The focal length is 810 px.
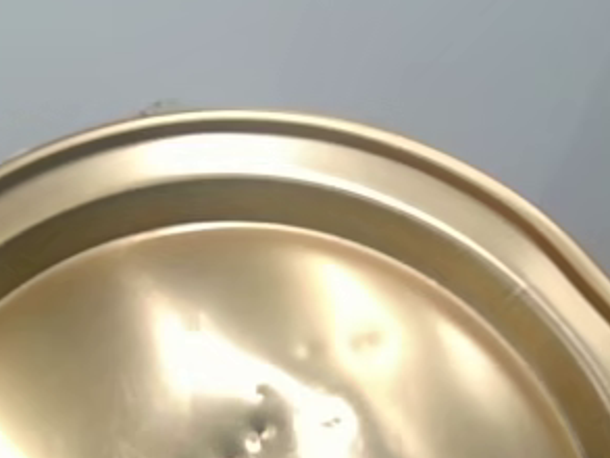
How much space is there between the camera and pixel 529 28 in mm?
454

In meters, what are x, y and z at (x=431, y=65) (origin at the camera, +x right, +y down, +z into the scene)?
(0.065, -0.083, 0.434)

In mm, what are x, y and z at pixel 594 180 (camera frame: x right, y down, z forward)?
(174, -28, 499)

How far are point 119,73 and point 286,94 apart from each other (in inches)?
3.21

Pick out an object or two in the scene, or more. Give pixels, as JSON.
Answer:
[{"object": "lid", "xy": [456, 373]}]

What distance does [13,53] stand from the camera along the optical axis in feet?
1.14

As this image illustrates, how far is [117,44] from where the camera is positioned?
0.36m

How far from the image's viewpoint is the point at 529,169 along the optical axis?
47.7 centimetres

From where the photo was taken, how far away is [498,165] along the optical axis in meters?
0.47

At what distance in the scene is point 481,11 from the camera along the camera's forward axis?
0.44 meters

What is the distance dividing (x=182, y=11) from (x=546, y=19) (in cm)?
20.4

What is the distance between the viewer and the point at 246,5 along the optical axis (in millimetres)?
386

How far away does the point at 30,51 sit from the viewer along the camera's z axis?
351 mm
